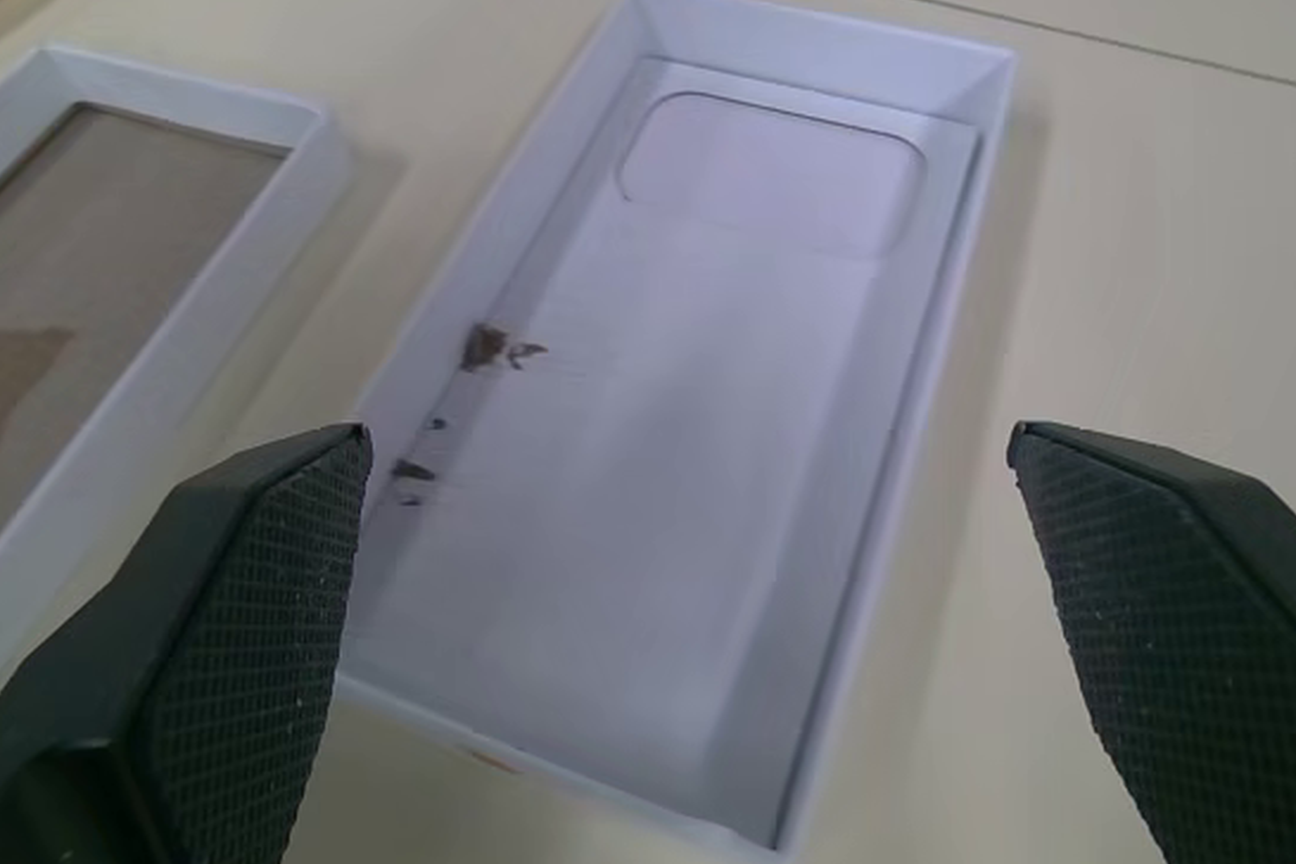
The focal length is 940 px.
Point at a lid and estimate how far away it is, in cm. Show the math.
Pixel: (720, 466)
Edges: (415, 315), (913, 464)
Span in the image = √((913 - 415)² + (464 - 315)²) = 520 px
Physical span ≈ 11.3 cm
Distance = focal length × physical span / span in the image = 940 × 11.3 / 520 = 20.4 cm
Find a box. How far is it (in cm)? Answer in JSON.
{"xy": [55, 297], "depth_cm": 25.4}
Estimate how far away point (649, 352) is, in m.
0.228
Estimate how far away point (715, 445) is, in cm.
21.1
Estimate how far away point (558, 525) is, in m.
0.204
